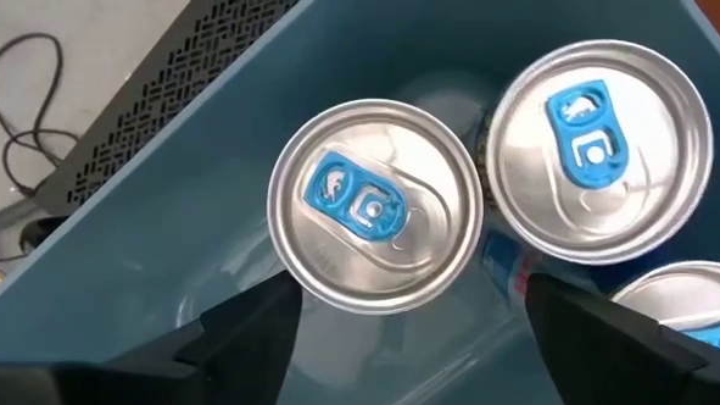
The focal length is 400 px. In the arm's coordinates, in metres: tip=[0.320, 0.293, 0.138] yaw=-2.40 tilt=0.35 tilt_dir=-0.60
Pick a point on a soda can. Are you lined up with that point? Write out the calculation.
Soda can: at (374, 193)
Spot straight below the gripper: (416, 292)
Error right in the image: about -0.010 m
Error up in the image: about 0.025 m
Image right, in the arm's axes = (cos(yaw), sin(yaw)) = (cos(-2.40), sin(-2.40)) = (-0.737, -0.675)
Image up, in the arm's axes = (-sin(yaw), cos(yaw)) = (0.675, -0.737)
Move = error right * image right + error up * image up = -0.010 * (-0.737, -0.675) + 0.025 * (0.675, -0.737) = (0.024, -0.012) m
Goal = tip + move = (0.320, 0.293) + (0.024, -0.012) = (0.344, 0.281) m
Distance to move = sqrt(0.024^2 + (-0.012)^2) = 0.027 m
Lined up (within 0.02 m)? 0.027 >= 0.02, so no
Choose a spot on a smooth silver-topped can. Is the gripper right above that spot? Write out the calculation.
Smooth silver-topped can: at (600, 145)
Spot straight below the gripper: (416, 292)
Error right in the image: about 0.042 m
Error up in the image: about 0.037 m
Image right, in the arm's axes = (cos(yaw), sin(yaw)) = (cos(-2.40), sin(-2.40)) = (-0.737, -0.675)
Image up, in the arm's axes = (-sin(yaw), cos(yaw)) = (0.675, -0.737)
Move = error right * image right + error up * image up = 0.042 * (-0.737, -0.675) + 0.037 * (0.675, -0.737) = (-0.006, -0.056) m
Goal = tip + move = (0.320, 0.293) + (-0.006, -0.056) = (0.314, 0.237) m
Distance to move = sqrt((-0.006)^2 + (-0.056)^2) = 0.056 m
Lined up (within 0.02 m)? 0.056 >= 0.02, so no
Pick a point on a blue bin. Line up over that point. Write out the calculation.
Blue bin: at (429, 372)
Spot straight below the gripper: (416, 292)
Error right in the image: about 0.008 m
Error up in the image: about -0.075 m
Image right, in the arm's axes = (cos(yaw), sin(yaw)) = (cos(-2.40), sin(-2.40)) = (-0.737, -0.675)
Image up, in the arm's axes = (-sin(yaw), cos(yaw)) = (0.675, -0.737)
Move = error right * image right + error up * image up = 0.008 * (-0.737, -0.675) + (-0.075) * (0.675, -0.737) = (-0.057, 0.050) m
Goal = tip + move = (0.320, 0.293) + (-0.057, 0.050) = (0.263, 0.343) m
Distance to move = sqrt((-0.057)^2 + 0.050^2) = 0.076 m
Lined up already (within 0.02 m)? 0.076 >= 0.02, so no
